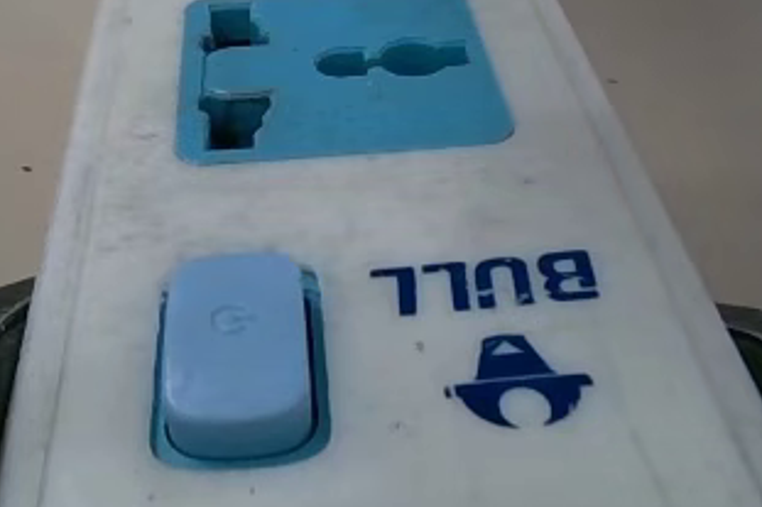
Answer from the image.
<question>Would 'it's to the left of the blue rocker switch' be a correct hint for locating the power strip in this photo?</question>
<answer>no</answer>
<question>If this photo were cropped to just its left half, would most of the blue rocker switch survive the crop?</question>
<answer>yes</answer>
